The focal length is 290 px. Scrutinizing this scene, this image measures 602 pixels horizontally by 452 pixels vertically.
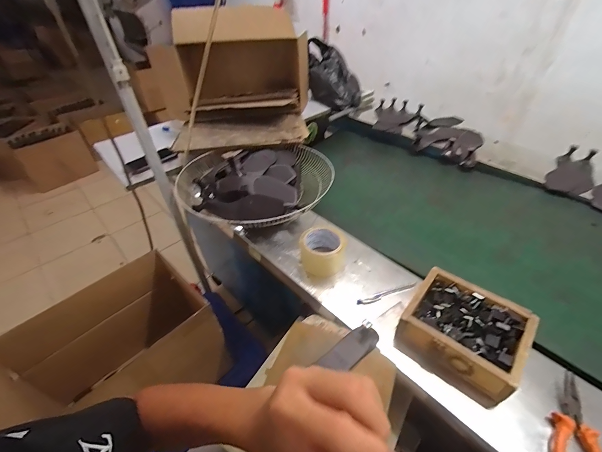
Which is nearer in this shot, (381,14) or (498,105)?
(498,105)

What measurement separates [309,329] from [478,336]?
0.937 feet

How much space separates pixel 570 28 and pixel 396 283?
5.321 feet

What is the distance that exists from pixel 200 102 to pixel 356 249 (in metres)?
0.830

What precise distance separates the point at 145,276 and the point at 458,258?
89.3cm

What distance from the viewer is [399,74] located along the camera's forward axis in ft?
6.415

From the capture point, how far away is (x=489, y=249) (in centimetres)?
68.6

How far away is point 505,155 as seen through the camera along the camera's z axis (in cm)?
97.6

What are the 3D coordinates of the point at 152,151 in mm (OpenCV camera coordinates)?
(-476, -240, 938)

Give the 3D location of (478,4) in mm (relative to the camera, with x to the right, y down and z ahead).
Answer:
(949, -1181, 1566)

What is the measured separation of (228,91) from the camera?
1209mm

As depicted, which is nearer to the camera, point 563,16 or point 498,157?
point 498,157

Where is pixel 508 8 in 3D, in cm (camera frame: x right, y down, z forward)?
(105.7, -110.4, 149.1)

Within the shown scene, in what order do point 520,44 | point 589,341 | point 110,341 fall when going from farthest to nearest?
1. point 520,44
2. point 110,341
3. point 589,341

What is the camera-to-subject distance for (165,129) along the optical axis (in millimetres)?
1165

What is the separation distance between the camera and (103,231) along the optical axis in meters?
2.069

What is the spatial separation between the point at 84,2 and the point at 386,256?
2.813 ft

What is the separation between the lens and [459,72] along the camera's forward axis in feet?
5.734

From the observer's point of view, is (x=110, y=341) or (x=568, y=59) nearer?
(x=110, y=341)

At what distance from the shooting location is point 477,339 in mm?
486

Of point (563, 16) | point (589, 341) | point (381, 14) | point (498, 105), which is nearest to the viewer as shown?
point (589, 341)

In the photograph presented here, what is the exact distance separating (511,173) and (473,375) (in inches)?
28.15

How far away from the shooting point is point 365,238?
74.3cm
